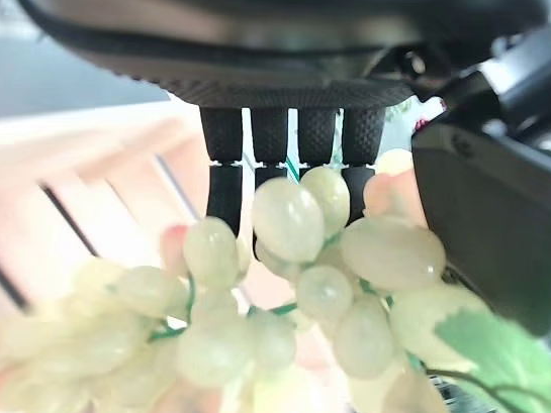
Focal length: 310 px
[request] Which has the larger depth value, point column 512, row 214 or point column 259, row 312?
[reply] point column 259, row 312
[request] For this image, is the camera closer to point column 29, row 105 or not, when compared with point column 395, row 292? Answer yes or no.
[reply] no
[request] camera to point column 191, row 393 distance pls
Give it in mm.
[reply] 88
